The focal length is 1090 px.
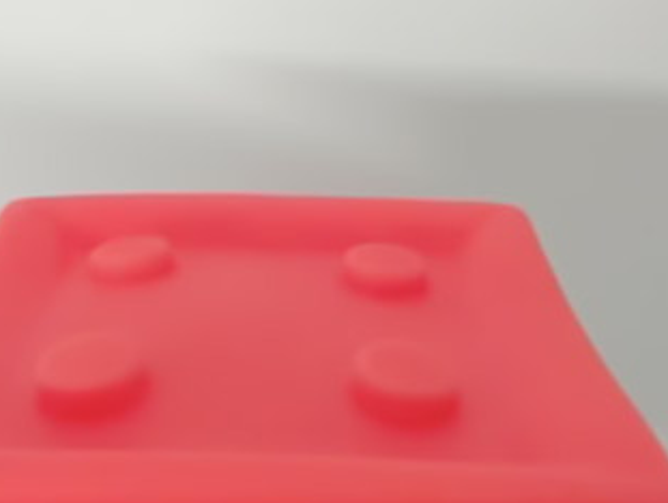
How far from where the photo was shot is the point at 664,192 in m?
0.192

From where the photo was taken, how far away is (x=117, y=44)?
0.586 ft

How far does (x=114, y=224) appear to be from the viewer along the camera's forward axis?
0.334 ft

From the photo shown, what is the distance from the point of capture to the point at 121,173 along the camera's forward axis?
186 millimetres

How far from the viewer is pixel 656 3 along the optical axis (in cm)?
18.1

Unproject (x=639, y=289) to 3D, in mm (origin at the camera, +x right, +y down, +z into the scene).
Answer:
(54, 7, 198)

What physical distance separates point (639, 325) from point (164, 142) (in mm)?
91

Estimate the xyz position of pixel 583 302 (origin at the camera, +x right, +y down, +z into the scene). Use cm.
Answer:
(4.4, 0.9, 19.8)

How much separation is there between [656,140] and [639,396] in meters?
0.048

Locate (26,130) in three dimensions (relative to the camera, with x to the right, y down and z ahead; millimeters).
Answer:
(-52, -21, 182)

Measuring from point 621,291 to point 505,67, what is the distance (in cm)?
4.6

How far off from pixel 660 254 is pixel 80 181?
4.04 inches

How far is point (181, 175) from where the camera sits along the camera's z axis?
0.611 feet

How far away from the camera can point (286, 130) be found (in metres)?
0.185

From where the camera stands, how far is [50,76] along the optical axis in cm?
18.0

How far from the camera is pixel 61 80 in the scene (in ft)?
0.590
